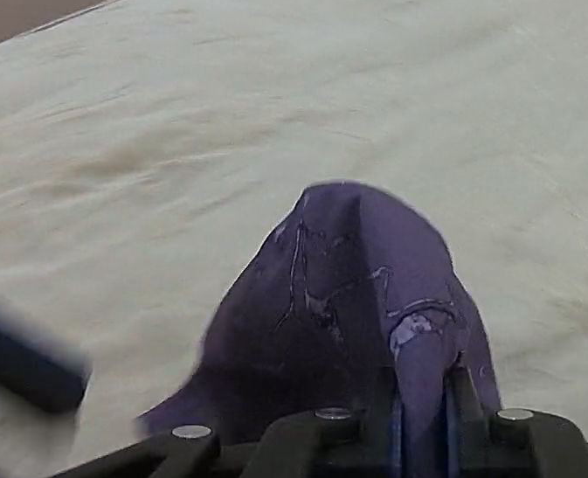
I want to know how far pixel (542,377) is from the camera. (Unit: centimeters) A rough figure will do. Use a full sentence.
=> Relative to the camera, pixel (542,377) sits at a depth of 30 cm.
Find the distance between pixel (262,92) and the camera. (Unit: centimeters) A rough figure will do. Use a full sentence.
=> Relative to the camera, pixel (262,92) sits at a depth of 58 cm.
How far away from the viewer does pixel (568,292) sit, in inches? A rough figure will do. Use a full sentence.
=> Looking through the camera, pixel (568,292) is about 13 in away.
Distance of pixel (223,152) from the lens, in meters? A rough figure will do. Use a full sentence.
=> Pixel (223,152) is at a depth of 0.50 m.
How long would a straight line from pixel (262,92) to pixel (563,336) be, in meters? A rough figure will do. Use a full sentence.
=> Measured point to point, pixel (262,92) and pixel (563,336) are 0.37 m apart.
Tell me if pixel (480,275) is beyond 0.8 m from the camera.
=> nope
